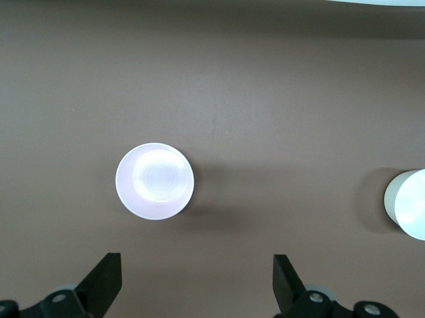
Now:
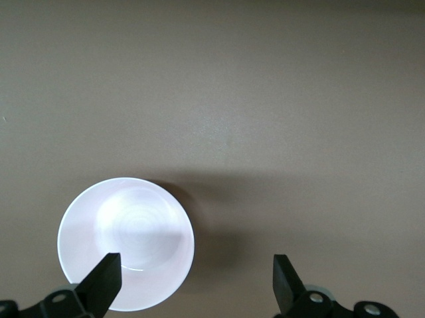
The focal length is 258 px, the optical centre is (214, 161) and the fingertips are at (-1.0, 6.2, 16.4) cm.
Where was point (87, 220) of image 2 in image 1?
[130, 170]
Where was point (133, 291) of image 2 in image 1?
[157, 211]
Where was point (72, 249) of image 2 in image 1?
[122, 186]
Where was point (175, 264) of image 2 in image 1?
[182, 197]
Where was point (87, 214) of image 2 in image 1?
[130, 166]
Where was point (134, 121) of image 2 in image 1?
[154, 109]
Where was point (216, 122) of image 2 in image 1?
[205, 109]
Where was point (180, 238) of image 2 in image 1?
[184, 182]
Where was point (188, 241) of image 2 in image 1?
[189, 185]
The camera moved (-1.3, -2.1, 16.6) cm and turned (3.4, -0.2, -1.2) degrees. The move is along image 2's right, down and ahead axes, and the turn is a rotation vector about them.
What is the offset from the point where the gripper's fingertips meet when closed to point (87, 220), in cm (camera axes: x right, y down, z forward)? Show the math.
Same point in image 1: (130, 170)
Lens distortion: small
Corrected for the turn = (130, 170) rotated by (-3.4, 0.2, 1.2) degrees = (130, 184)
Shift in x = 130 - 87 = 43 px
Pixels from centre = 130 - 214 = -84 px
Depth = (focal length * move right - pixels from centre * move ahead) / shift = (258 * (-1.3) - (-84) * 16.6) / 43 = (-335.4 - (-1394.4)) / 43 = 1059 / 43 = 24.6 cm
Right of the camera = (x - centre x) * depth / focal length = (87 - 214) * 24.6 / 258 = -12.1 cm
Down from the camera = (y - centre y) * depth / focal length = (220 - 161) * 24.6 / 258 = 5.6 cm
From the fingertips = (right, down, depth) - fingertips = (-12.1, 5.6, 24.6) - (-1.0, 6.2, 16.4) = (-11.1, -0.6, 8.2) cm
Between the fingers? no
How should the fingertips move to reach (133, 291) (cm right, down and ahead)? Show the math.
Same point in image 1: (157, 211)
Lens distortion: small
Corrected for the turn = (157, 211) rotated by (-3.4, 0.2, 1.2) degrees = (156, 226)
Shift in y = 226 - 291 = -65 px
Pixels from centre = 226 - 161 = 65 px
Depth = (focal length * move down - pixels from centre * move ahead) / shift = (258 * (-2.1) - 65 * 16.6) / (-65) = (-541.8 - 1079) / (-65) = -1620.8 / (-65) = 24.9 cm
Right of the camera: about -7.9 cm
Down from the camera: about 12.7 cm
From the fingertips = (right, down, depth) - fingertips = (-7.9, 12.7, 24.9) - (-1.0, 6.2, 16.4) = (-6.9, 6.5, 8.5) cm
Between the fingers? no
